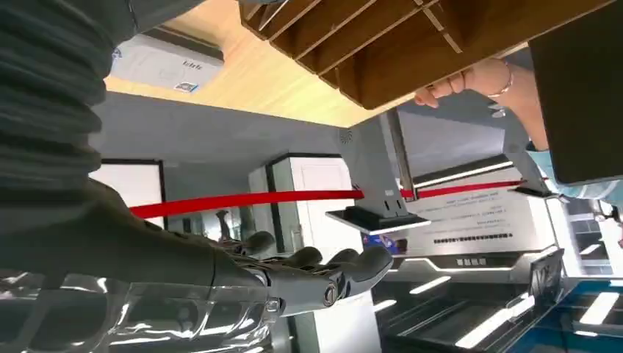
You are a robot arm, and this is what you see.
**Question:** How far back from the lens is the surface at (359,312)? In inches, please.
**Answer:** approx. 144.6 inches

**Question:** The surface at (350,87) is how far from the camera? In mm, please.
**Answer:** approx. 299 millimeters

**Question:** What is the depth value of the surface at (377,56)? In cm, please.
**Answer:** approx. 29.2 centimeters

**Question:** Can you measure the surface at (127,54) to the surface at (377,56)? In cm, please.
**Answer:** approx. 25.9 centimeters

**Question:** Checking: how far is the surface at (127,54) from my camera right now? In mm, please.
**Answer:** approx. 332 millimeters

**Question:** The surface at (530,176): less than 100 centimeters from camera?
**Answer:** no

